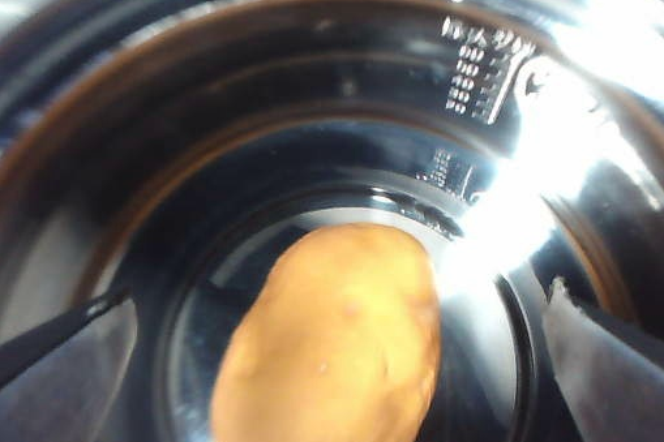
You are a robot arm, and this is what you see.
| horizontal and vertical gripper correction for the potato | left: 0.003 meters, down: 0.025 meters |
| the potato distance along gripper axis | 0.010 meters |
